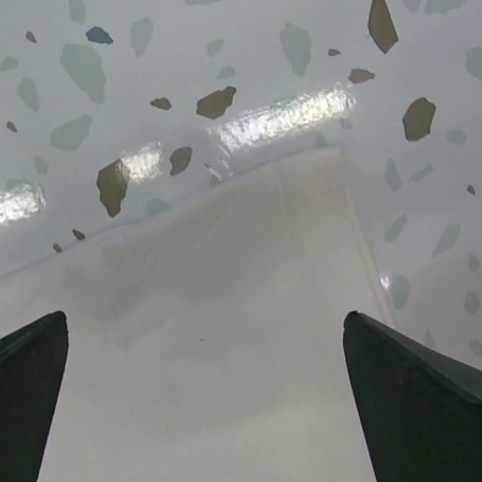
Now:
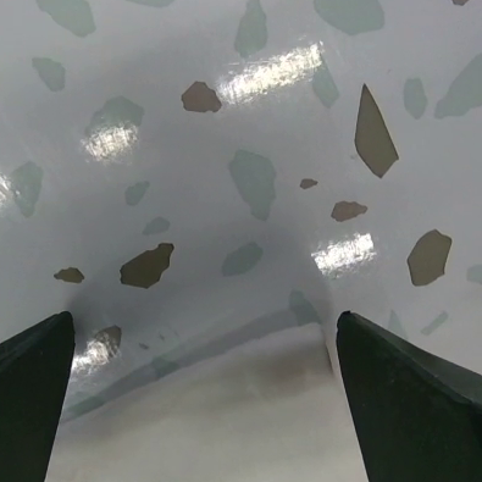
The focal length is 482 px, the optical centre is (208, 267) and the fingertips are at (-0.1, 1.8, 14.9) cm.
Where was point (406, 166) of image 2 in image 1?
[404, 47]
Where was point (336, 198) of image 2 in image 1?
[353, 65]
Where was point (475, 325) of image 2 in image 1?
[453, 178]
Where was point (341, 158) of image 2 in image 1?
[357, 36]
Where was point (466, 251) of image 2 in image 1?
[446, 117]
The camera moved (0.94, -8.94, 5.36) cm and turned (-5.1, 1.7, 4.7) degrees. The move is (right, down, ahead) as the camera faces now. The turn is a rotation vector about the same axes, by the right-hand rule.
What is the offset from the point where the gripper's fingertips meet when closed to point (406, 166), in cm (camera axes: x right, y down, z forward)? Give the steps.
Same point in image 1: (404, 47)
Lens distortion: small
Without the rotation = (404, 47) rotated by (5.1, -1.7, -4.7) degrees = (375, -20)
Shift in y = -20 - 166 = -186 px
Pixels from centre = -20 - 267 = -287 px
Depth = (focal length · move down - pixels from centre · move ahead) / shift = (482 · (-8.94) - (-287) · 5.36) / (-186) = (-4309.08 - (-1538.32)) / (-186) = -2770.76 / (-186) = 14.9 cm
Right of the camera = (x - centre x) · depth / focal length = (406 - 208) · 14.9 / 482 = 6.1 cm
Down from the camera = (y - centre y) · depth / focal length = (166 - 267) · 14.9 / 482 = -3.1 cm
From the fingertips = (right, down, depth) - fingertips = (6.1, -3.1, 14.9) - (-0.1, 1.8, 14.9) = (6.2, -4.9, 0.0) cm
Between the fingers? no
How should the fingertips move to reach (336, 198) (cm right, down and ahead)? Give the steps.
Same point in image 1: (353, 65)
Lens distortion: small
Without the rotation = (353, 65) rotated by (5.1, -1.7, -4.7) degrees = (324, 3)
Shift in y = 3 - 198 = -195 px
Pixels from centre = 3 - 267 = -264 px
Depth = (focal length · move down - pixels from centre · move ahead) / shift = (482 · (-8.94) - (-264) · 5.36) / (-195) = (-4309.08 - (-1415.04)) / (-195) = -2894.04 / (-195) = 14.8 cm
Right of the camera = (x - centre x) · depth / focal length = (336 - 208) · 14.8 / 482 = 3.9 cm
Down from the camera = (y - centre y) · depth / focal length = (198 - 267) · 14.8 / 482 = -2.1 cm
From the fingertips = (right, down, depth) - fingertips = (3.9, -2.1, 14.8) - (-0.1, 1.8, 14.9) = (4.0, -3.9, -0.1) cm
Between the fingers? no
